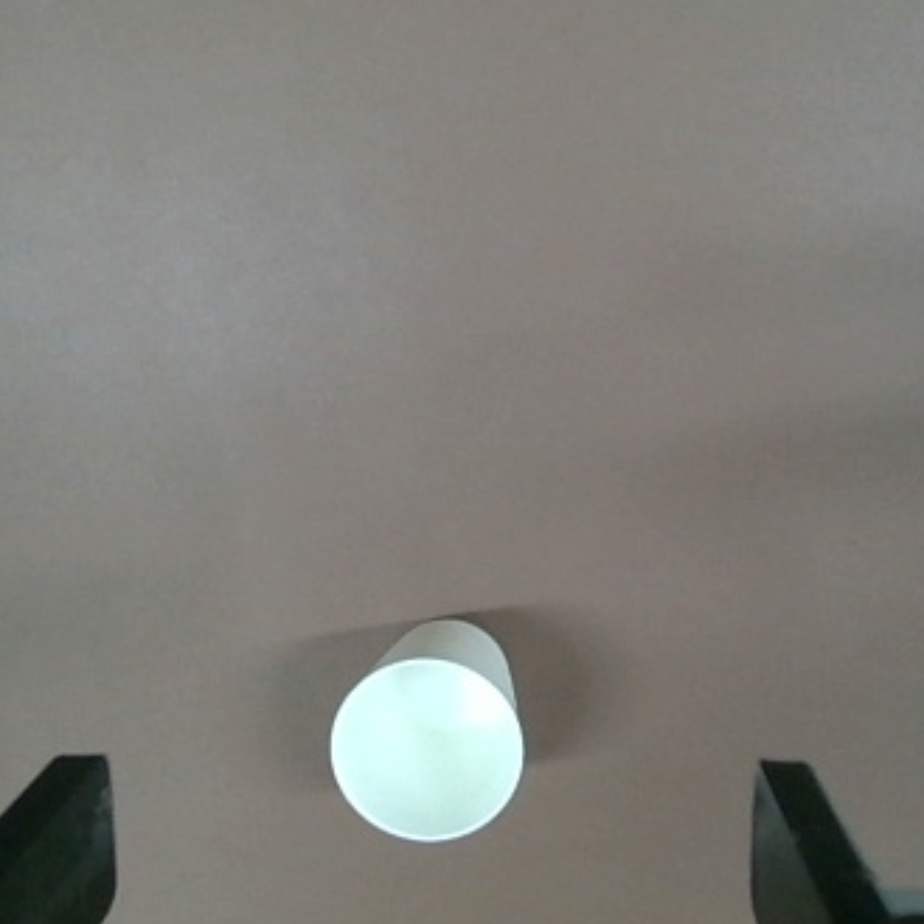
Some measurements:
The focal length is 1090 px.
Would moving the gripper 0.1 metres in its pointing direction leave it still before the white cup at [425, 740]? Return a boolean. True
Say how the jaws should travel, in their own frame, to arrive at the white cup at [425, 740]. Left 2.1 centimetres, then down 9.7 centimetres, then forward 27.1 centimetres.
